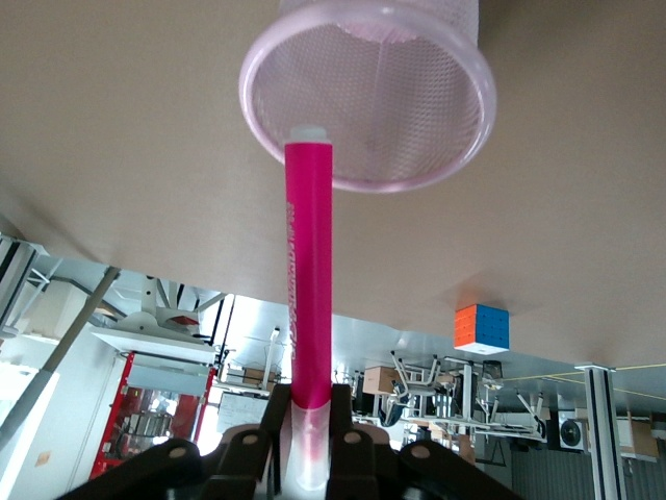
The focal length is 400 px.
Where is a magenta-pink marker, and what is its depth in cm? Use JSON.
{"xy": [308, 150], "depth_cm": 11.8}
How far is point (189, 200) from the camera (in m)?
0.410
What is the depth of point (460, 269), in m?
0.480
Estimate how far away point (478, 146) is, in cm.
15.2
